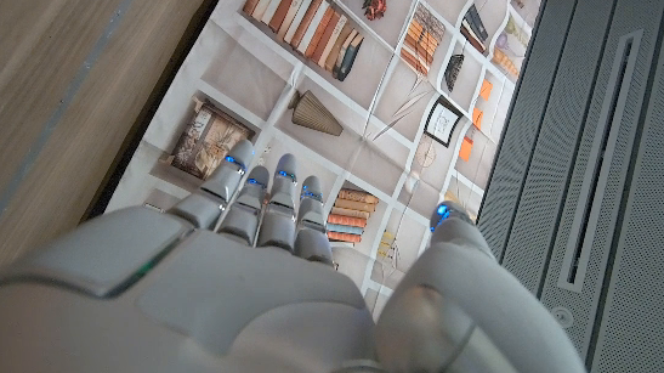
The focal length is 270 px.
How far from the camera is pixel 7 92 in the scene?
0.207 meters

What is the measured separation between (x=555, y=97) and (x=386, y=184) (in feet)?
4.602

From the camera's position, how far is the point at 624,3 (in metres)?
1.364

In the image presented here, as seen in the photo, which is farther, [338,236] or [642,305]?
[642,305]

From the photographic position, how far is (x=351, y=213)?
65.7 centimetres

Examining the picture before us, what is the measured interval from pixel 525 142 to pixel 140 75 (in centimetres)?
177.7

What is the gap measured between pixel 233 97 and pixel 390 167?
0.397 meters

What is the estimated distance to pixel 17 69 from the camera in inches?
8.08

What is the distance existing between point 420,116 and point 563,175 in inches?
40.97

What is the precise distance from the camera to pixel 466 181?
79.3 cm

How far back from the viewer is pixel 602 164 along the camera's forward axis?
3.880 feet

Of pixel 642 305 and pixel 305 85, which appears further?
pixel 642 305

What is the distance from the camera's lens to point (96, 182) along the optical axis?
444 mm

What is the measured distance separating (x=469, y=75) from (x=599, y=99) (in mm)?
1000

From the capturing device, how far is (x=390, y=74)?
2.223ft

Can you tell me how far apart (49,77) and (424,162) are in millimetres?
705

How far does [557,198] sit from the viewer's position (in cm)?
127.8

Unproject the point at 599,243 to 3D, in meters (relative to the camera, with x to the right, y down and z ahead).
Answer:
(1.062, 0.209, 1.093)

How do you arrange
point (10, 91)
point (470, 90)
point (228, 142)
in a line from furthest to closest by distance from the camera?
point (470, 90), point (228, 142), point (10, 91)

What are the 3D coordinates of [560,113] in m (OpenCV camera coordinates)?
(1.190, -0.353, 1.421)

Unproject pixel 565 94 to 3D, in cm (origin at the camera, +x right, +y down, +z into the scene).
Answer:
(123.4, -45.3, 144.2)

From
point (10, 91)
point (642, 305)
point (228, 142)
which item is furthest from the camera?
point (642, 305)

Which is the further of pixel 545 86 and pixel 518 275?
pixel 545 86
